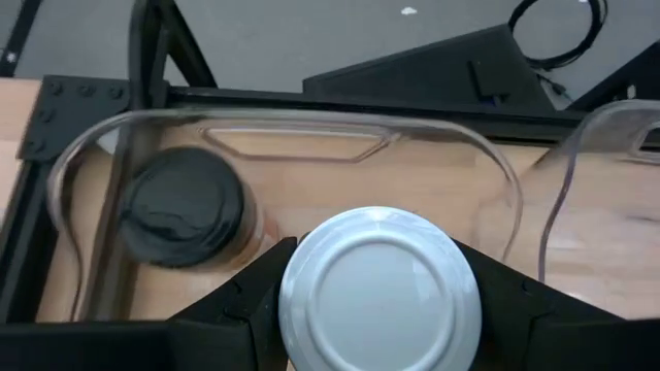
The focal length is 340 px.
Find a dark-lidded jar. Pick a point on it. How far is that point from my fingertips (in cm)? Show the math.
Where the fingertips would meet: pixel (363, 247), depth ≈ 11.0 cm
Dark-lidded jar: pixel (185, 210), depth ≈ 10.9 cm
Forward = object depth - fingertip depth = 10.9 - 11.0 = -0.1 cm
Right of the fingertips ≈ -5.8 cm
Down from the fingertips ≈ -1.2 cm
Total distance = √(forward² + right² + down²) = √((-0.1)² + (-5.8)² + (-1.2)²) = 5.9 cm
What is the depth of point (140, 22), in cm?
19.8
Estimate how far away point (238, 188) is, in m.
0.114
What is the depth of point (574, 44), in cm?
120.0
